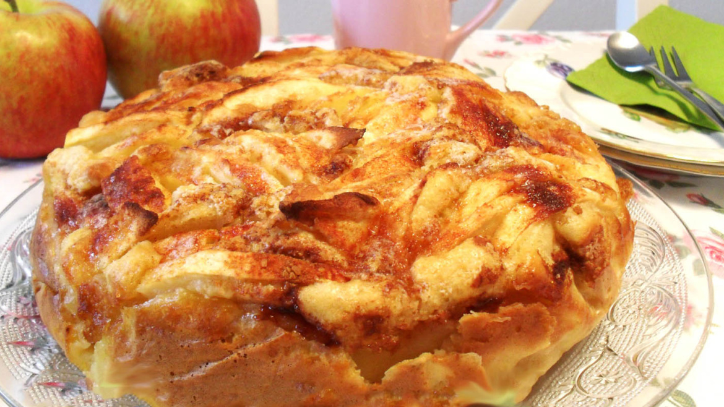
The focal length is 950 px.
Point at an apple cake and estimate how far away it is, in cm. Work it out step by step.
Location: (327, 234)
Edge pixels: (32, 243), (631, 230)
Apparent size = √((631 - 32)² + (243 - 230)²) = 599 px
True size ≈ 22.5 cm
Depth = focal length · true size / apparent size = 950 · 22.5 / 599 = 35.7 cm
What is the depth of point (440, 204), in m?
0.361
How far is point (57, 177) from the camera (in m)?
0.399
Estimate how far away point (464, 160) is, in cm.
38.4
